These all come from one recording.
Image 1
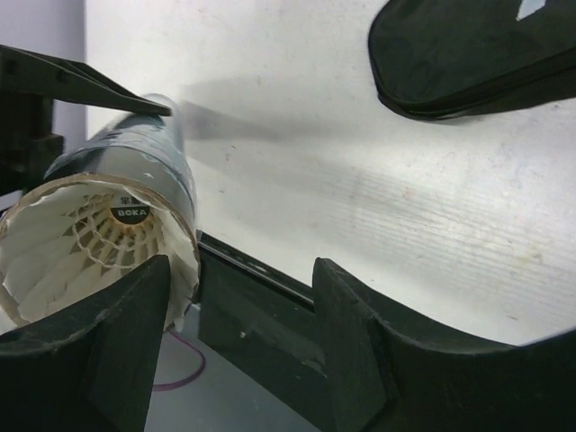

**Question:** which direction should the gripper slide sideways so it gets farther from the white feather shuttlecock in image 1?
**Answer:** Right.

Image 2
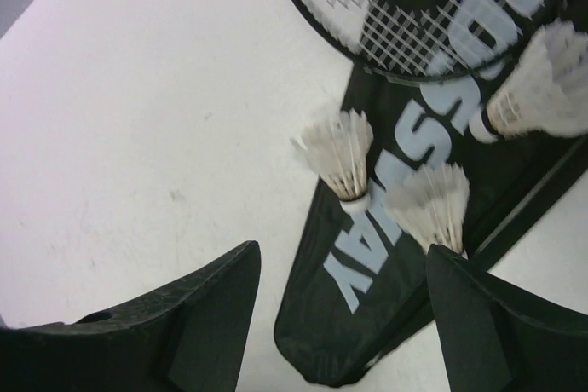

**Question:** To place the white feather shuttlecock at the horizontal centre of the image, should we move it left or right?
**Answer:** Left.

